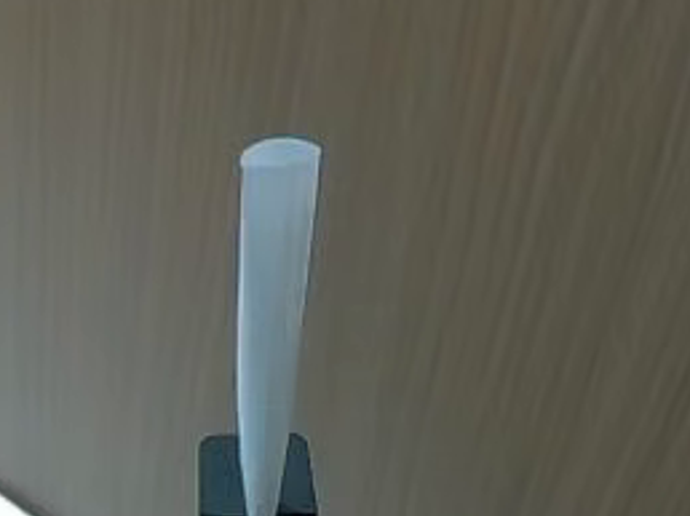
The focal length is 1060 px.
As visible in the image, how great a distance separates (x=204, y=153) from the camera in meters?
0.373

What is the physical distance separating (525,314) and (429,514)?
9.2 centimetres

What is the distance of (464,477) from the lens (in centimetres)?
36.7

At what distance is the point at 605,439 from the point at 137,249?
0.607 feet

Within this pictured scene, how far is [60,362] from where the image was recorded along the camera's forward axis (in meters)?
0.461

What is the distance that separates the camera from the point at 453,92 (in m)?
0.316

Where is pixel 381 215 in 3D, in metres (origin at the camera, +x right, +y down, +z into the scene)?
(0.011, -0.014, 0.345)

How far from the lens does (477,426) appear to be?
0.357 metres

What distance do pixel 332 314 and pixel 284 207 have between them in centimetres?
25.6

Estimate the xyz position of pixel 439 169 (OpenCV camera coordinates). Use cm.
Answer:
(2.8, -2.7, 32.8)

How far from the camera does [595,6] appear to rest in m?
0.286

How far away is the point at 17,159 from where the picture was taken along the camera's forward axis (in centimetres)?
42.7

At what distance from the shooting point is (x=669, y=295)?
12.05 inches

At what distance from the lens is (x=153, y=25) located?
36.3cm

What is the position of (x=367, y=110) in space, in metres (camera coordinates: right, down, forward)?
(0.006, -0.046, 0.333)

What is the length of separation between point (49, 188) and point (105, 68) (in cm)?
6.7

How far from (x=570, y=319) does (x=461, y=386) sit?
1.86 inches
